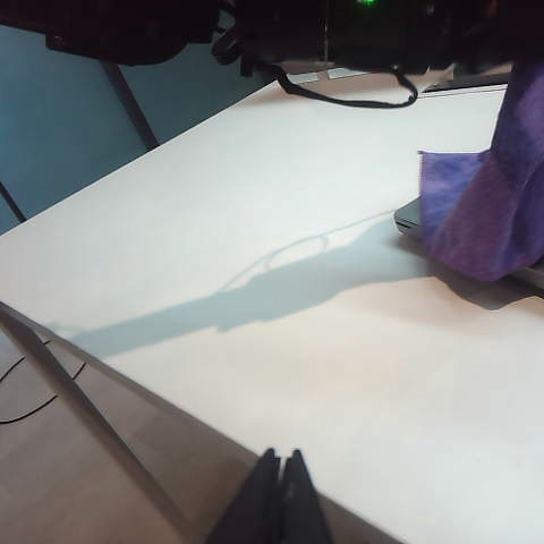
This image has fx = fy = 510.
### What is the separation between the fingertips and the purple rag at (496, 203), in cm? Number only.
24.2

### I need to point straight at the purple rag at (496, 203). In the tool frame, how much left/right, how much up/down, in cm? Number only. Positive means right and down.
10.0, 4.2

